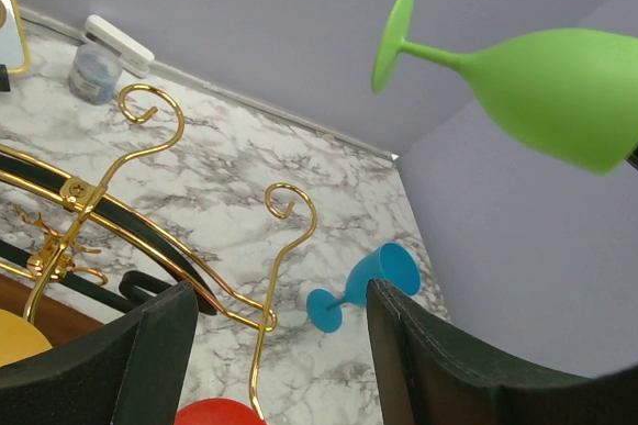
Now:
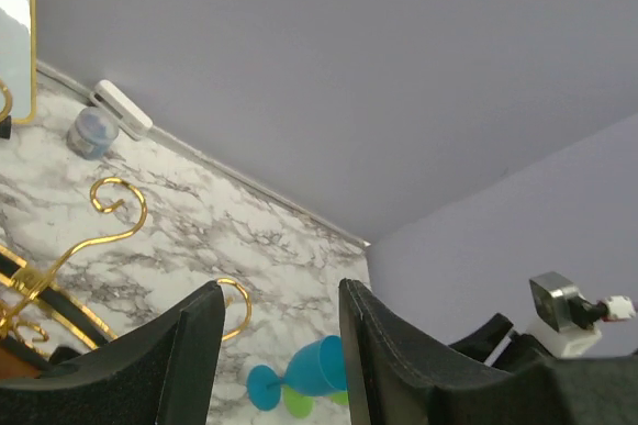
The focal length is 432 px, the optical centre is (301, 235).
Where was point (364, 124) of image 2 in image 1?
[379, 16]
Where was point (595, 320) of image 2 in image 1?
moved
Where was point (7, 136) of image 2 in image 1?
[7, 89]
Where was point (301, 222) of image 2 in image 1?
[326, 142]
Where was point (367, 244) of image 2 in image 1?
[395, 156]
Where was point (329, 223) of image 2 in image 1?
[354, 140]
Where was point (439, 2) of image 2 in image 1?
out of view
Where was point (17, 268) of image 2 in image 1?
[63, 181]
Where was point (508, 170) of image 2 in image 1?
hidden
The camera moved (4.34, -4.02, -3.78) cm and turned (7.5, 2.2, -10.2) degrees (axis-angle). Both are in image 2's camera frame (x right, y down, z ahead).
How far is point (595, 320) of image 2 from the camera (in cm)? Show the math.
Same point in image 1: it moved, so can't triangulate
Depth by eye ≈ 35.0 cm
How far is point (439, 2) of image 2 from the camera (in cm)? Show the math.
Same point in image 1: out of view, so can't triangulate
Depth by eye ≈ 63.2 cm
